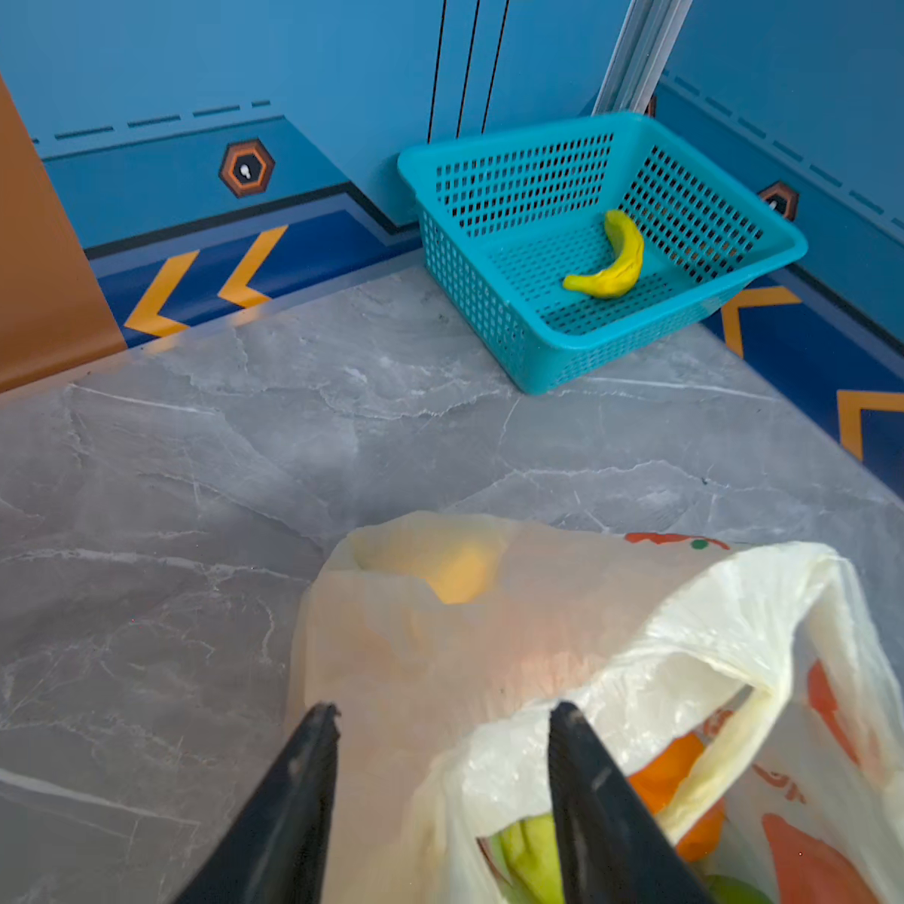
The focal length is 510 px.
Gripper shoves the green-yellow fruit near x=529, y=839 sideways, camera view: which way does it go, left or right?
right

If the image centre were the origin and the x-axis pointed right, would the plastic bag near x=675, y=648's x value be positive or negative?
positive

